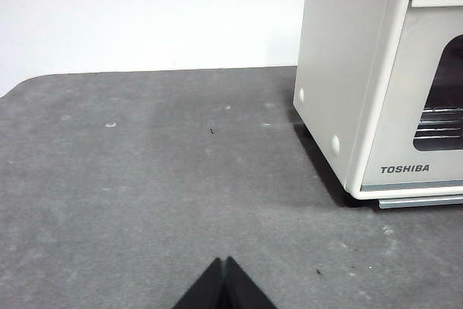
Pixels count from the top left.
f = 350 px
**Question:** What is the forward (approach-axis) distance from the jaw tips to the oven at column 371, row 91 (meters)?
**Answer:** 0.156 m

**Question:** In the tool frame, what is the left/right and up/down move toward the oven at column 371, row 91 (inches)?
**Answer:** 4.2 in right and 1.8 in up

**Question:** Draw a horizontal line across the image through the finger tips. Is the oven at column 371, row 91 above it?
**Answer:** yes

